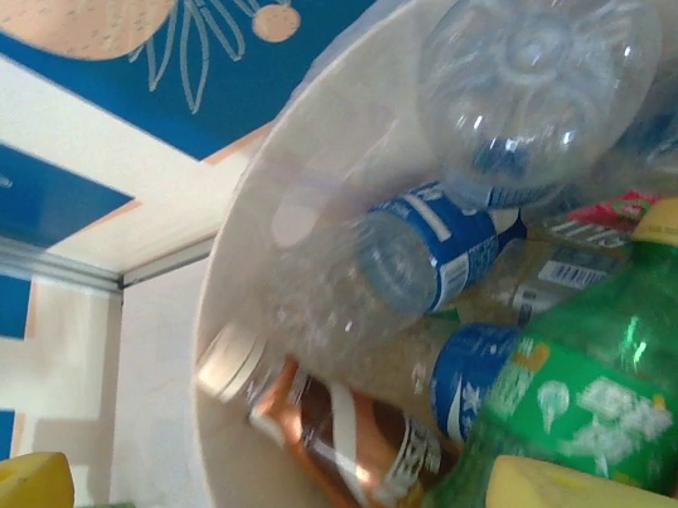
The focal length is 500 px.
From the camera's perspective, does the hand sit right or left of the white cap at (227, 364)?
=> right
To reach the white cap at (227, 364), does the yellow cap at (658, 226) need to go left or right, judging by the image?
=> left
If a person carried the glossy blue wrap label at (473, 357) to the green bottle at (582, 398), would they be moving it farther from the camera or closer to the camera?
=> closer
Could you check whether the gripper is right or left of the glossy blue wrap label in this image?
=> left
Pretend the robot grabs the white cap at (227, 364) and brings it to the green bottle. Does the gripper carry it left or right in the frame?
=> right
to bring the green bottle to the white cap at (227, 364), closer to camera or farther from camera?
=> farther
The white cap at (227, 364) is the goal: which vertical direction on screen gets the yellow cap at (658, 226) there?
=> down
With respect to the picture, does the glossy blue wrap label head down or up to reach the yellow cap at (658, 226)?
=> up
